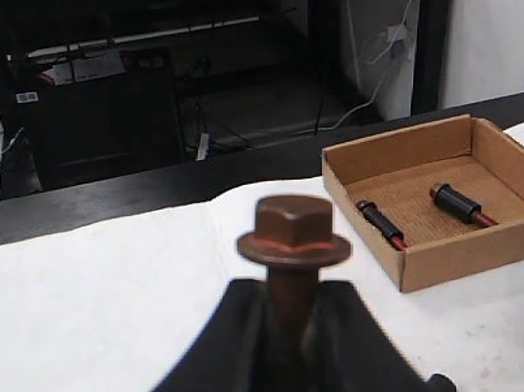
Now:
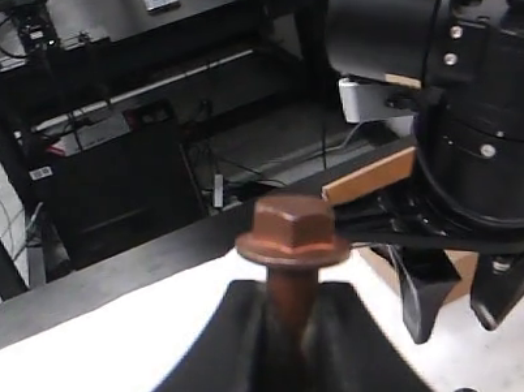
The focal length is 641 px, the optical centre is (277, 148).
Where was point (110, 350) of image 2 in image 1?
[76, 275]
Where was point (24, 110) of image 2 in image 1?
[20, 29]
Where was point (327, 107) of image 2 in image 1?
[326, 86]
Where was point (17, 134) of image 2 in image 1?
[8, 57]
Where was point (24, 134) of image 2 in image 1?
[15, 58]
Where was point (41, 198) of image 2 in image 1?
[23, 123]
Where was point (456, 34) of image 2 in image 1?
moved
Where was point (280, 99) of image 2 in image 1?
[280, 70]
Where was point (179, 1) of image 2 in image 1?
out of view
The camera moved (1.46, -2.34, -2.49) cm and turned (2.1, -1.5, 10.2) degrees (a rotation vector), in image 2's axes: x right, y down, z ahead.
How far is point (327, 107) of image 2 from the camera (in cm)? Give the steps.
In image 1: (326, 86)
Lens distortion: small
With the camera's turn undone = (326, 86) rotated by (-2.1, 1.5, -10.2) degrees = (333, 100)
Shift in y = 100 - 107 = -7 px, too small to triangulate
Estimated depth ≈ 238.1 cm
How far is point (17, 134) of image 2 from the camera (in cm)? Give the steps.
In image 1: (8, 57)
Lens distortion: small
With the camera's turn undone = (8, 57) rotated by (-2.1, 1.5, -10.2) degrees = (19, 128)
Shift in y = 128 - 134 = -6 px, too small to triangulate
Estimated depth ≈ 216.2 cm
